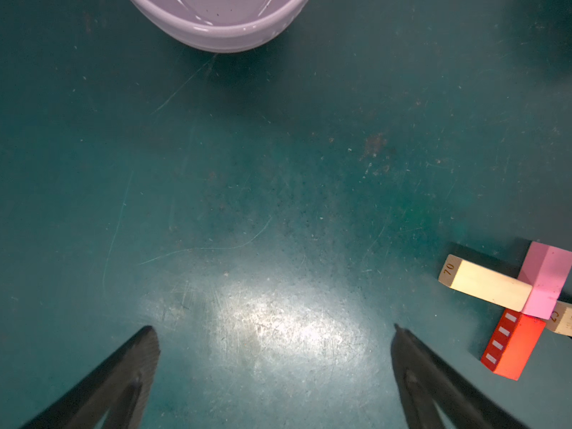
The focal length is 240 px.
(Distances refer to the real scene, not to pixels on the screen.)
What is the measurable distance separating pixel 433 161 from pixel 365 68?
3.45 inches

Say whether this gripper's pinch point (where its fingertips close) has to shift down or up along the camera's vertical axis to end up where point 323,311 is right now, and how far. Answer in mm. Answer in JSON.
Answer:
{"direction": "down", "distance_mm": 28}

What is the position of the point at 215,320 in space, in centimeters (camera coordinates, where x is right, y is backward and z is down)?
(-5.8, -19.4, 8.0)

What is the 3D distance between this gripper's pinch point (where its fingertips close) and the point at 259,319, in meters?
0.110

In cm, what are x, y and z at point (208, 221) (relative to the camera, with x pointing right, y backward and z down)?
(-5.9, -18.1, 0.5)

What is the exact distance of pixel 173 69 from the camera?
0.160 metres

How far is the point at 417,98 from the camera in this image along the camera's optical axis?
0.188 m

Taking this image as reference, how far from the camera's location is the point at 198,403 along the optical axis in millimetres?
204

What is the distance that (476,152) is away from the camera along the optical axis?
0.662ft

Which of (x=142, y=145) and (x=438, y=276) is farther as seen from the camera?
(x=438, y=276)

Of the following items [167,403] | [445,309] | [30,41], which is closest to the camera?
[30,41]

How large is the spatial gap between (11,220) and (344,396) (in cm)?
29.6

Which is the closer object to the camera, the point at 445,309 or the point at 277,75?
the point at 277,75

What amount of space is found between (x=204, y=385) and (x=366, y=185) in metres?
0.205

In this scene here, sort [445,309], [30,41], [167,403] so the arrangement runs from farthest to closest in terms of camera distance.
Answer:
[445,309], [167,403], [30,41]

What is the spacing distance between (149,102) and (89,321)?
163 millimetres

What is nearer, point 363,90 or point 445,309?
point 363,90

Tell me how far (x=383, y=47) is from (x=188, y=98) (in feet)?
0.480

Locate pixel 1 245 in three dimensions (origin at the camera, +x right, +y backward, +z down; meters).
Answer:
(-0.205, -0.163, 0.021)

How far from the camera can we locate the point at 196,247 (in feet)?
0.599

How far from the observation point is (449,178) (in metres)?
0.202

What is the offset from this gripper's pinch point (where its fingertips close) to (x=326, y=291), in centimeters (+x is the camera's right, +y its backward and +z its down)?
(3.8, -10.8, 1.1)

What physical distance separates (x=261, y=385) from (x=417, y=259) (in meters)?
0.169

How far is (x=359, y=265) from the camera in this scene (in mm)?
204

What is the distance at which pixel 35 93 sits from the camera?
0.494 ft

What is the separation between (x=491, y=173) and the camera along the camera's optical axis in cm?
20.7

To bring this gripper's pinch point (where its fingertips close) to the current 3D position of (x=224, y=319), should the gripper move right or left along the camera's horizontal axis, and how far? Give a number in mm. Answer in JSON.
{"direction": "left", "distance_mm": 46}
